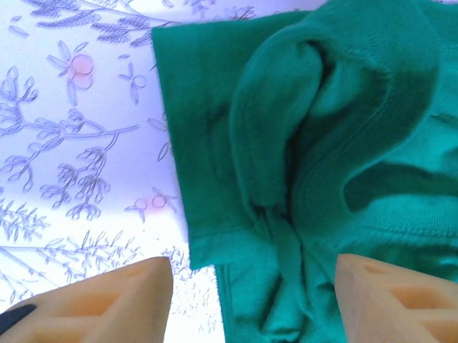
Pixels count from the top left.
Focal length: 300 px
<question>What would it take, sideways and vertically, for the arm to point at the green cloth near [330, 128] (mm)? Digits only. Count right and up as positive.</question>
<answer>(32, 29)</answer>
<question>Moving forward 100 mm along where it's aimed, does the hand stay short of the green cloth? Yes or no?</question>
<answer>No.</answer>
